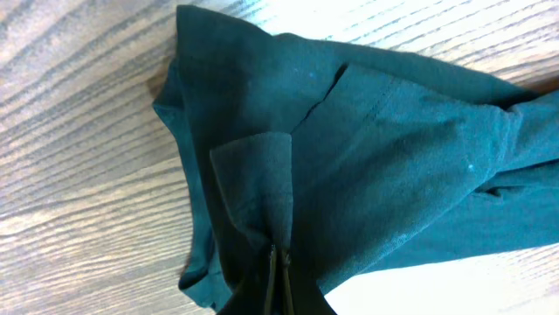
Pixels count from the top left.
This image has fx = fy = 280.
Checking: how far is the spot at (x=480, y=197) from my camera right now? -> 21.8 centimeters.
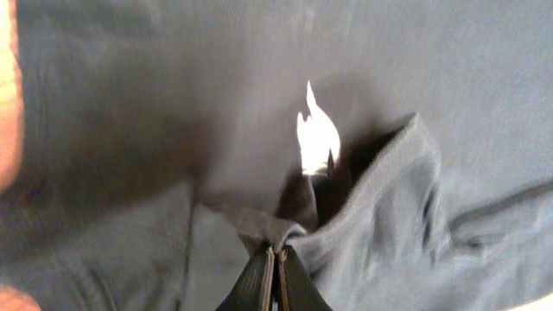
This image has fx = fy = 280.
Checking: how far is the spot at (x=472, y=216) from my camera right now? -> 18.1 centimeters.
